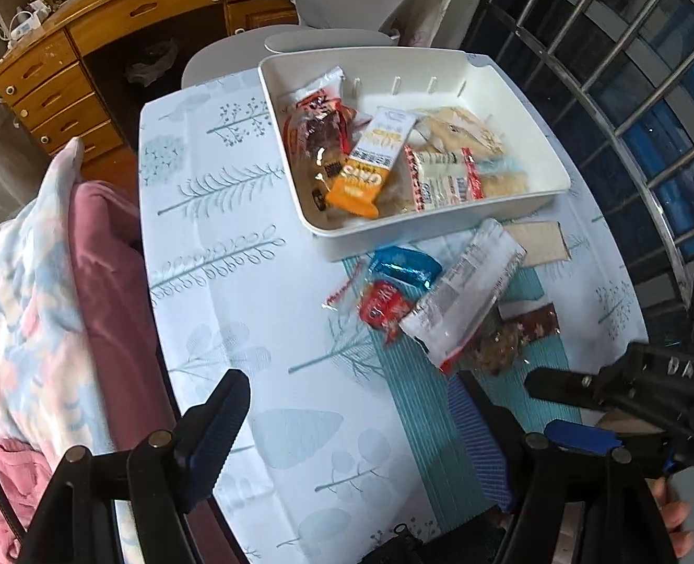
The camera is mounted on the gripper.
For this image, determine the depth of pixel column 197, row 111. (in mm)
approx. 367 mm
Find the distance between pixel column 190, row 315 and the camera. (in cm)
approx. 29.3 cm
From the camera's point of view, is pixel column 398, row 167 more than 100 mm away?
yes
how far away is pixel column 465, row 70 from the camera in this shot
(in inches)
approx. 15.0 in
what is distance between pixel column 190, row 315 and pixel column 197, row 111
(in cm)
approx. 28.6 cm
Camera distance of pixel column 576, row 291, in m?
approx. 0.360 m
